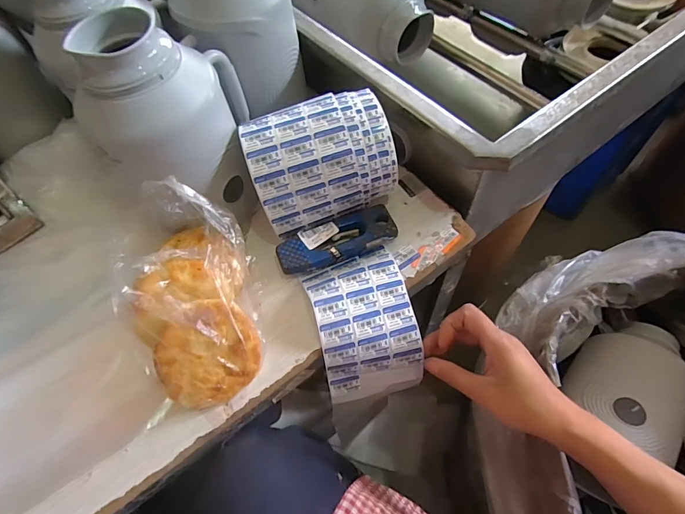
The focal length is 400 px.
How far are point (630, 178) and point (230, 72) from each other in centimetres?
132.6

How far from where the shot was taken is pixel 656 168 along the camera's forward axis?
1184mm

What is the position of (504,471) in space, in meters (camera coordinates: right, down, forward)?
(0.197, 0.261, 0.481)

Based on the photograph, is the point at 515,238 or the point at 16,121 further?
the point at 515,238

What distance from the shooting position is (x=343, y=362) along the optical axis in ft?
1.33

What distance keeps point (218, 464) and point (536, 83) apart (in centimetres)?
67.4

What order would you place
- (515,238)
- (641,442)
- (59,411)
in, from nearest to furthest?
(59,411) → (641,442) → (515,238)

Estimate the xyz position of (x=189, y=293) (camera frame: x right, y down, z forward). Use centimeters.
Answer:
(-14.9, 3.6, 38.3)

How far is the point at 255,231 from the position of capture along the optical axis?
477 mm

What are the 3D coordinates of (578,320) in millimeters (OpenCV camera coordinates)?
(302, 82, 512)

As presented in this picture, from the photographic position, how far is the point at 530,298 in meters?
0.57

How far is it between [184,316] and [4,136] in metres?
0.37

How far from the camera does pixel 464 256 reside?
1.631 feet

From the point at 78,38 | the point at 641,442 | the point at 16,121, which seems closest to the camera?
the point at 78,38

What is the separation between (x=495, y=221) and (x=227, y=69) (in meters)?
0.42

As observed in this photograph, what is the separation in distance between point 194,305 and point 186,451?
0.14m

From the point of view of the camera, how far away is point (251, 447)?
0.37m

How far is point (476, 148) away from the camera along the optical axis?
1.264ft

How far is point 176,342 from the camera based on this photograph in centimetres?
35.8

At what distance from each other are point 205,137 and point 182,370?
0.22 m

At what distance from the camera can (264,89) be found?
0.49m

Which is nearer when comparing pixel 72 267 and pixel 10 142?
pixel 72 267
